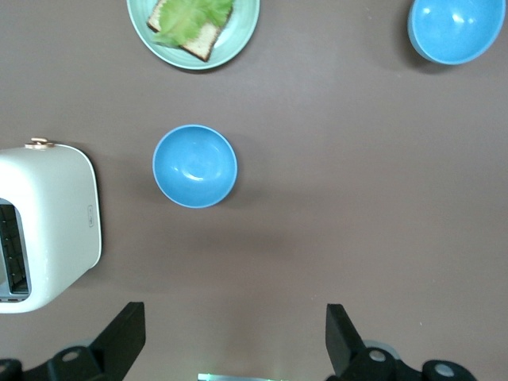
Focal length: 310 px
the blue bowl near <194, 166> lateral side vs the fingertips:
Left.
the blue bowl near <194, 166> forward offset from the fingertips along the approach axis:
37.6 centimeters.
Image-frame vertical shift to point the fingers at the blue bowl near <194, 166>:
Up.
